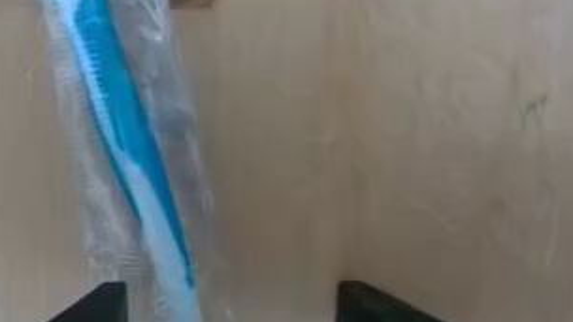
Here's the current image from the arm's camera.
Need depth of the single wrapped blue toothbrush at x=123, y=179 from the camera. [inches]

around 4.4 in

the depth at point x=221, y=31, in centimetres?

around 10.5 cm

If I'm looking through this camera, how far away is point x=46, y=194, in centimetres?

around 11.5 cm

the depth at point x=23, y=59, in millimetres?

around 110 mm

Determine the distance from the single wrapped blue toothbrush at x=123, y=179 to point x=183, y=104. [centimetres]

around 1.8 cm

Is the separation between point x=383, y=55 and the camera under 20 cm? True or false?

true

